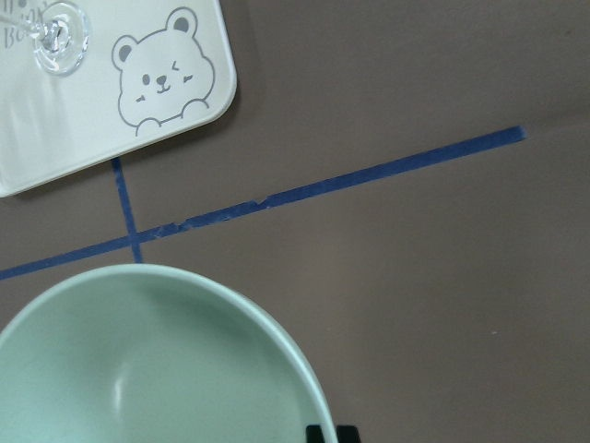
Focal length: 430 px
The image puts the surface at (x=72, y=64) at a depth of four hundred three millimetres.
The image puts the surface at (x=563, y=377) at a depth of two hundred seventy-three millimetres.
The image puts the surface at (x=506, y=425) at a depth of two hundred eighty-seven millimetres.
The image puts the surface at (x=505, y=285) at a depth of two hundred eighty-three millimetres.
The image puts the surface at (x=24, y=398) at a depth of one hundred seventy-seven millimetres.
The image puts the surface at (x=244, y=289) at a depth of three hundred fifty-three millimetres.
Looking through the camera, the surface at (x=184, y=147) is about three hundred sixty-seven millimetres away.
